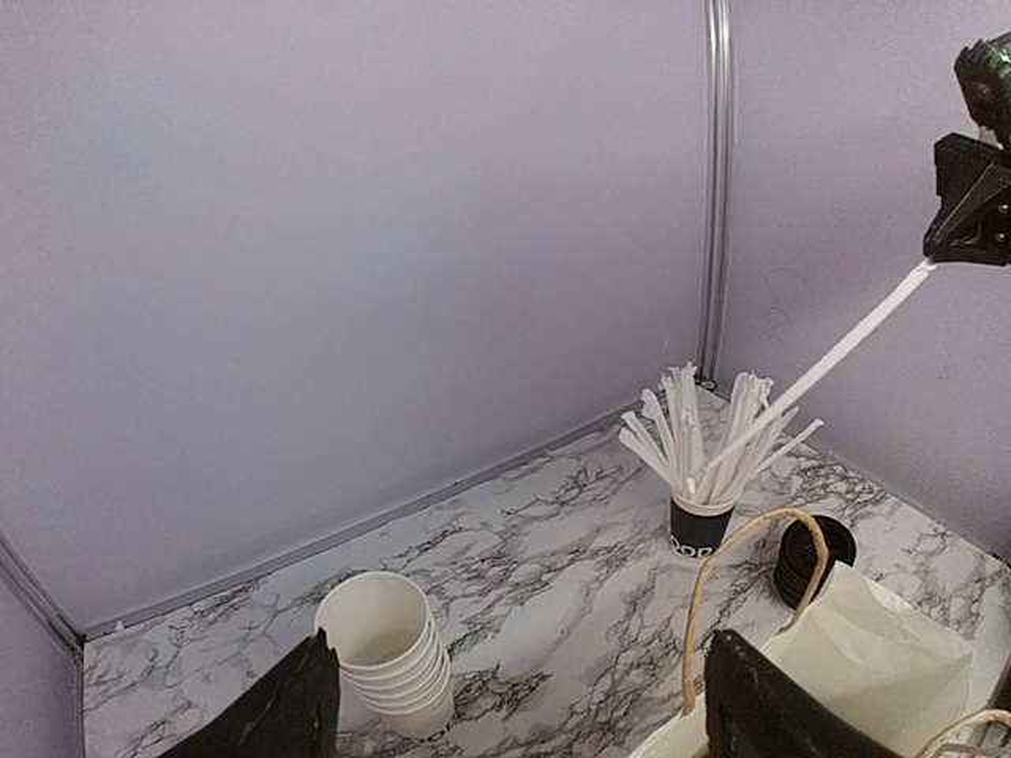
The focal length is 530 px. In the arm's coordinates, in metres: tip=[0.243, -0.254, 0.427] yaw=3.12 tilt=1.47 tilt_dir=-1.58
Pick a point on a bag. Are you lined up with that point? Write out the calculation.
Bag: pixel (869, 656)
Where the gripper would land if lowered vertically: below the image
Offset right in the image ≈ 0.213 m
Offset up in the image ≈ 0.086 m
Image right, in the arm's axes = (cos(yaw), sin(yaw)) = (cos(3.12), sin(3.12)) = (-1.000, 0.022)
Image up, in the arm's axes = (-sin(yaw), cos(yaw)) = (-0.022, -1.000)
Move = offset right × image right + offset up × image up = 0.213 × (-1.000, 0.022) + 0.086 × (-0.022, -1.000) = (-0.215, -0.081) m
Goal = tip + move = (0.243, -0.254) + (-0.215, -0.081) = (0.028, -0.335) m
Distance to move = √((-0.215)² + (-0.081)²) = 0.230 m
Lined up (within 0.02 m)? 0.230 ≥ 0.02, so no
